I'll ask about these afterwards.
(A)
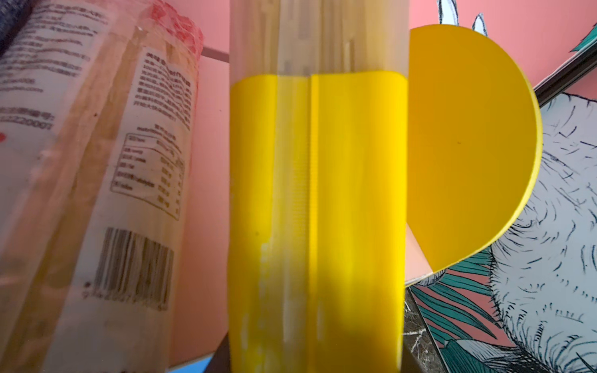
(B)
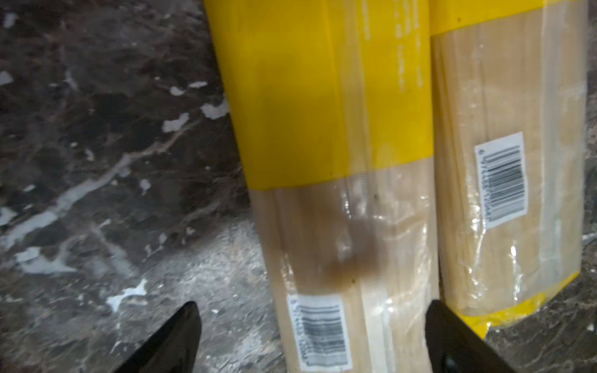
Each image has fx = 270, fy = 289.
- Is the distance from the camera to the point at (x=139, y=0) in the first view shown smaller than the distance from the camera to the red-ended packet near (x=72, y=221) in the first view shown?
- No
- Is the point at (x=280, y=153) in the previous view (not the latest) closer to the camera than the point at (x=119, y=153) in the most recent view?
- Yes
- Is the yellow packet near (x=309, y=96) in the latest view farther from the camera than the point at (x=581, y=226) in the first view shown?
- No
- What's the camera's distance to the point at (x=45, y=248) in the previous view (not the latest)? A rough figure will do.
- 0.08 m
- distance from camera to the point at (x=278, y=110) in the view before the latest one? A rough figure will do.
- 0.07 m
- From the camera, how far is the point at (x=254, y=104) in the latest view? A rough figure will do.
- 0.10 m
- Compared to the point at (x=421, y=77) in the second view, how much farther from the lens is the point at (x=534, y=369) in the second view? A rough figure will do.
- 0.10 m
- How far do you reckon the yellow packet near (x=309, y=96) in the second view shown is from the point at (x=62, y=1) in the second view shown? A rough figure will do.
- 0.10 m
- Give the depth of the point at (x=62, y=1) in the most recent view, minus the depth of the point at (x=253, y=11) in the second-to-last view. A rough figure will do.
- 0.03 m
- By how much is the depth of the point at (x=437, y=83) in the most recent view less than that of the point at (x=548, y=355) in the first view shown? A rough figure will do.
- 0.49 m
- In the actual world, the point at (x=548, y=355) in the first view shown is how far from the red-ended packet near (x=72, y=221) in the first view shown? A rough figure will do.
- 0.87 m
